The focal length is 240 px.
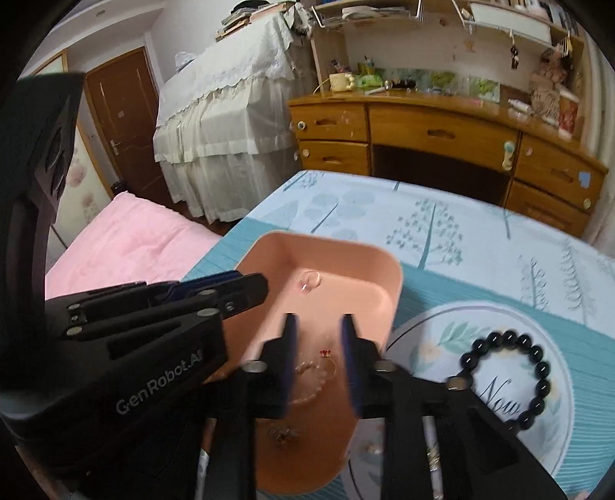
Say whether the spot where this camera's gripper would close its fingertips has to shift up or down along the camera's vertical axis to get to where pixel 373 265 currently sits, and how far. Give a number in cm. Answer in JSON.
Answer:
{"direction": "up", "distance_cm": 3.5}

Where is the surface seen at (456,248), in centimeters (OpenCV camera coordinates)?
(14.4, -1.7, 21.7)

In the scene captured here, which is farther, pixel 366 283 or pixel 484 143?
pixel 484 143

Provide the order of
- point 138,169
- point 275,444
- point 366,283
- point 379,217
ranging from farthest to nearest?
point 138,169
point 379,217
point 366,283
point 275,444

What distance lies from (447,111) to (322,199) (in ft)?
1.790

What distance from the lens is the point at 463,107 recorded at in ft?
1.533

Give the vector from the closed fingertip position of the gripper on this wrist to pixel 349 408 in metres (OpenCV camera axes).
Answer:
(0.020, 0.060, 0.008)

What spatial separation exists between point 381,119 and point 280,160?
53.1 centimetres

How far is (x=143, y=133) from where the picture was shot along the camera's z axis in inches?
77.80

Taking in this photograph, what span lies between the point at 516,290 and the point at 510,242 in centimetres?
7.3

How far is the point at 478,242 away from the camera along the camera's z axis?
0.710 feet

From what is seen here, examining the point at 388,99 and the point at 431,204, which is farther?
the point at 388,99

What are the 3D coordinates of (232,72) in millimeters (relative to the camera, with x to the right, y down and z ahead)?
(-417, -940, 811)

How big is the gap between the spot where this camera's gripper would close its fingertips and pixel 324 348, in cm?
5.1

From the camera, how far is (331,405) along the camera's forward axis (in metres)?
0.140

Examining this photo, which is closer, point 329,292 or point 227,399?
point 227,399

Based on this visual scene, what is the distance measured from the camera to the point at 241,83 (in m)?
0.804

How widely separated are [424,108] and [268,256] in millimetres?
671

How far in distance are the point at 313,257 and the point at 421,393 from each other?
0.161 m

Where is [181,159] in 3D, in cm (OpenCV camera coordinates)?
(-94.2, -72.8, 131.5)

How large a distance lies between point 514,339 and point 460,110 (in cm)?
65.7

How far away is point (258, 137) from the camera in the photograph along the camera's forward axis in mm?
894

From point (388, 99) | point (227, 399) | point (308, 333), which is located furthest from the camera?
point (388, 99)

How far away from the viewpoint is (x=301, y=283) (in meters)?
0.220

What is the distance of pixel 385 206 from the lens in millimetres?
284

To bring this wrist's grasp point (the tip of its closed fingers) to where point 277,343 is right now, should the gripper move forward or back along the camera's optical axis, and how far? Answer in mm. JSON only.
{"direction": "back", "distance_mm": 35}

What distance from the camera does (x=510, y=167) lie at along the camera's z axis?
48.2 cm
